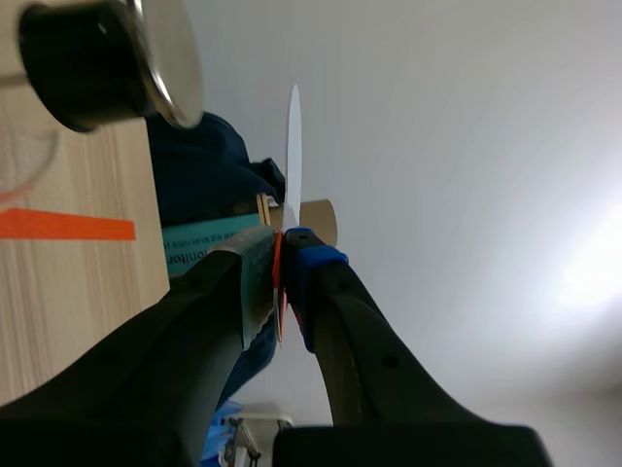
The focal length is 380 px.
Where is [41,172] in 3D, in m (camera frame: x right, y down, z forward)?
(-0.191, -0.041, 0.260)

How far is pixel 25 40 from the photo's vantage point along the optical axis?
105mm

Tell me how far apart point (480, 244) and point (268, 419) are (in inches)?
52.54

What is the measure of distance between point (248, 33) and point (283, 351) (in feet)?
3.926

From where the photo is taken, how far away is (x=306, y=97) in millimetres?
823

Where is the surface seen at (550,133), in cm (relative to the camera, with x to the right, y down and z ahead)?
(57.6, -24.1, 92.7)

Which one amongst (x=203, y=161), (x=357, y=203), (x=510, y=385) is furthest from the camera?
(x=510, y=385)

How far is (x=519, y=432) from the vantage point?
1.71 inches

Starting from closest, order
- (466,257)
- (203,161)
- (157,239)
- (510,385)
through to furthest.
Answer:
(157,239) → (203,161) → (466,257) → (510,385)

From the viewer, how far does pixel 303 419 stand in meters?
2.006

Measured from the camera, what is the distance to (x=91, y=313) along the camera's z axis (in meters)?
0.289

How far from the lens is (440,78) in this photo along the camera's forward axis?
0.816m

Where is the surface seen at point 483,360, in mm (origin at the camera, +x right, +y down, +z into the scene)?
(762, 591, 1729)

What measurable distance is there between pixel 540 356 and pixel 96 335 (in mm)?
1942

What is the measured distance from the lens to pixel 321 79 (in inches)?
31.45

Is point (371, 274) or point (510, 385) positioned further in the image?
point (510, 385)

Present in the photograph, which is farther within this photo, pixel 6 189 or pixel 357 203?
pixel 357 203

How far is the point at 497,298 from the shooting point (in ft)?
4.570

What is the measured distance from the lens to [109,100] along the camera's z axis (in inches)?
4.50

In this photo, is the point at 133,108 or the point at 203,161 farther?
the point at 203,161

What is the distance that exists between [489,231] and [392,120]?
51.0 cm

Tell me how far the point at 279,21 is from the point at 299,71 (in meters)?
0.102

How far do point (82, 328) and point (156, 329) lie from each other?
255 mm
